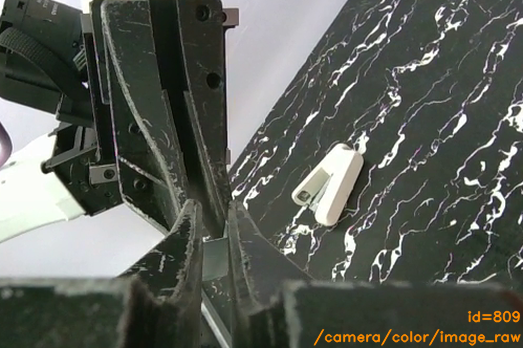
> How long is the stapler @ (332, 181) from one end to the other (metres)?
0.105 m.
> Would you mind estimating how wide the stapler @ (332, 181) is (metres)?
0.060 m.
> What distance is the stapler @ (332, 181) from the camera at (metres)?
0.535 m.
